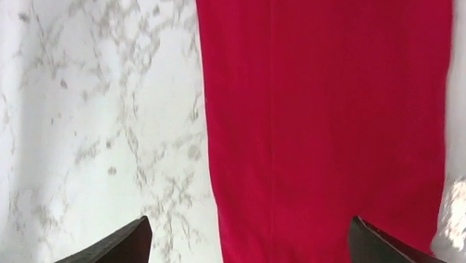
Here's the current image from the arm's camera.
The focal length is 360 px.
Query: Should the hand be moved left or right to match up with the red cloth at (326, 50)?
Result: Right.
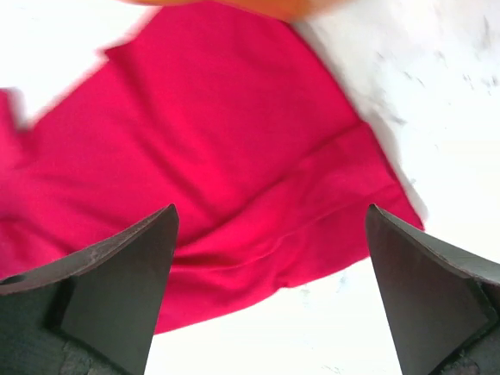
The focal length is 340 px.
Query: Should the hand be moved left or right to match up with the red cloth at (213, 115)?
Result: Left.
